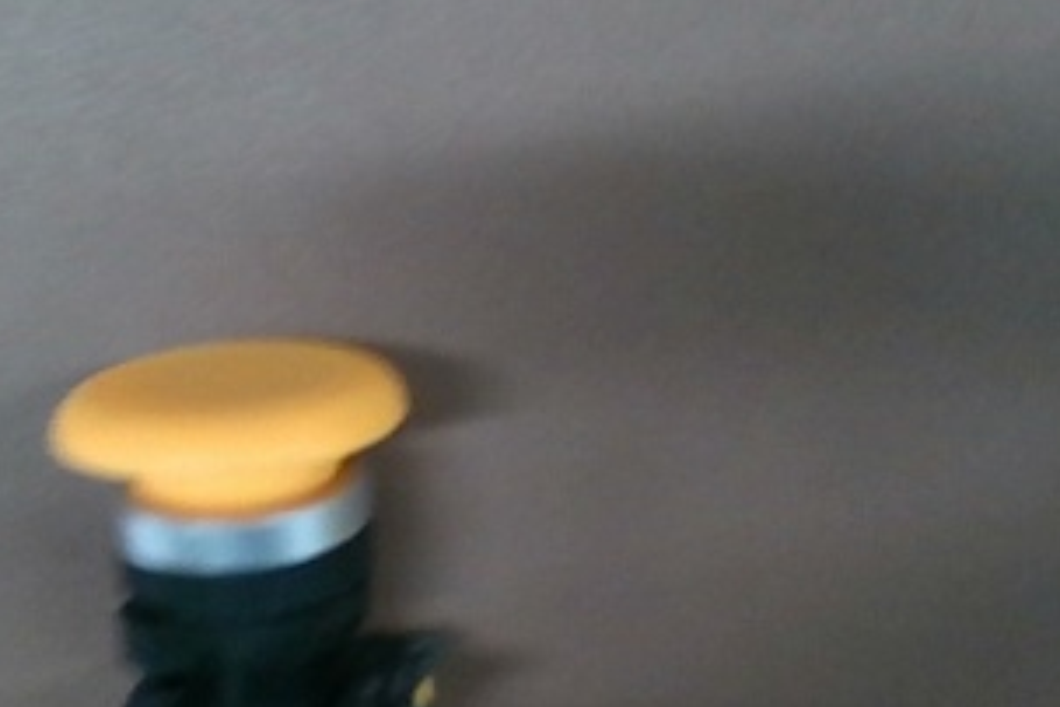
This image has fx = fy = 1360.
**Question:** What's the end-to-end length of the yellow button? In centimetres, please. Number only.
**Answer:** 4.1

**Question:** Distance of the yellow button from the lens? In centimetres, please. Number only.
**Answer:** 15.0

